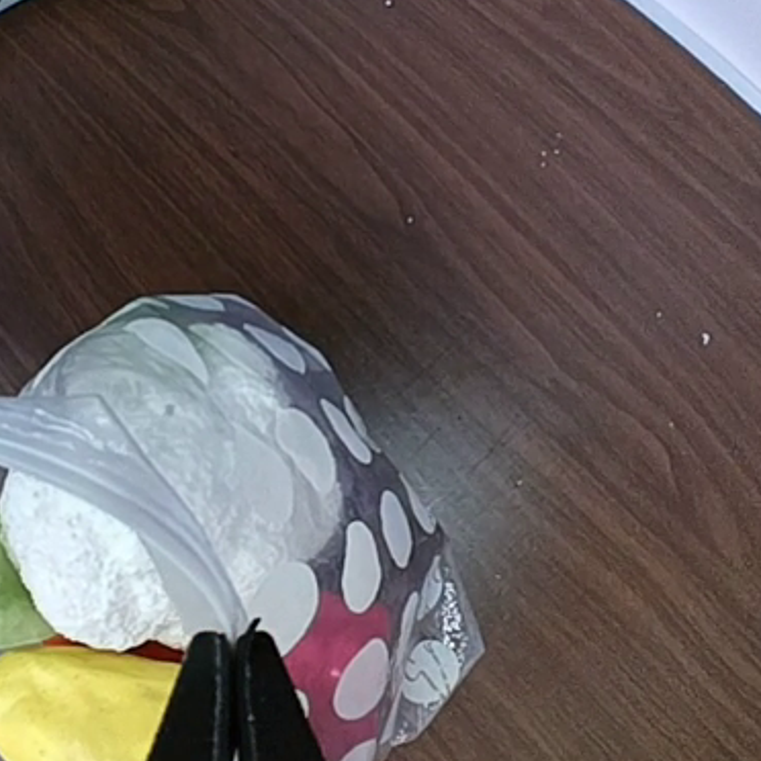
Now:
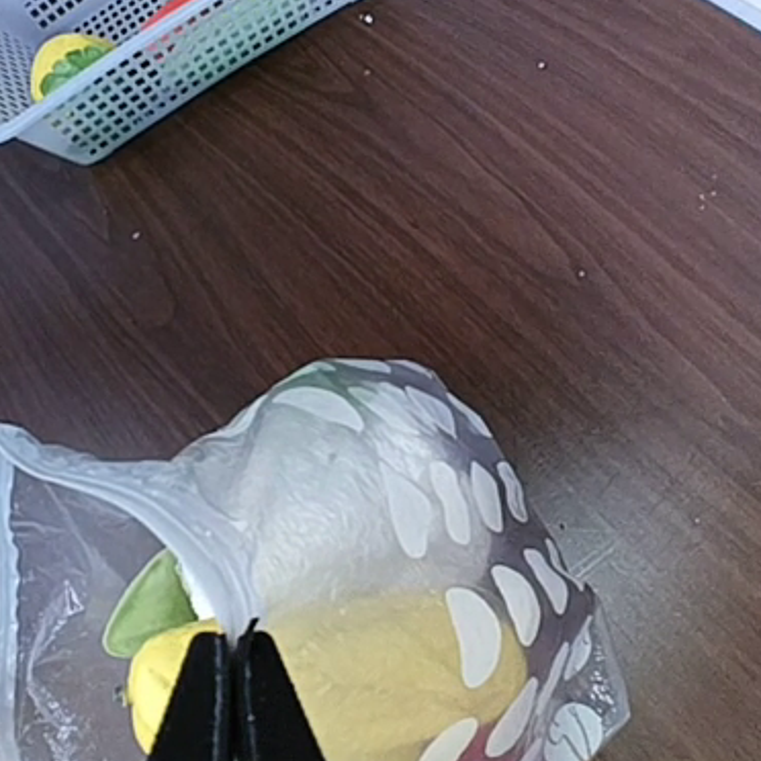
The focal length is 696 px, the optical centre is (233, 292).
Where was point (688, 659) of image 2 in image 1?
[508, 622]
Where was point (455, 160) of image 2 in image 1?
[284, 91]
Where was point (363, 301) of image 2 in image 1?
[174, 232]
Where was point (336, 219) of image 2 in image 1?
[152, 143]
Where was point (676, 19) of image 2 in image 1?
out of view
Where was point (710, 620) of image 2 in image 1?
[531, 584]
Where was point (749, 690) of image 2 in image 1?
[571, 654]
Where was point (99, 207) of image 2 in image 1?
out of view
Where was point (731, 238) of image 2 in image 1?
[570, 198]
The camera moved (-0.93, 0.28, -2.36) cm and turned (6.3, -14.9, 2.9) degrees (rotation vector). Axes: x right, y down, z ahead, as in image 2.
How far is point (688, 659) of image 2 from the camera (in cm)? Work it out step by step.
Match in image 1: (508, 622)
Lens distortion: too large to triangulate
Estimated depth ≈ 25.3 cm
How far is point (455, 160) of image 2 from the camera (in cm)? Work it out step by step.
Match in image 1: (284, 91)
Lens distortion: too large to triangulate
Estimated depth ≈ 41.4 cm
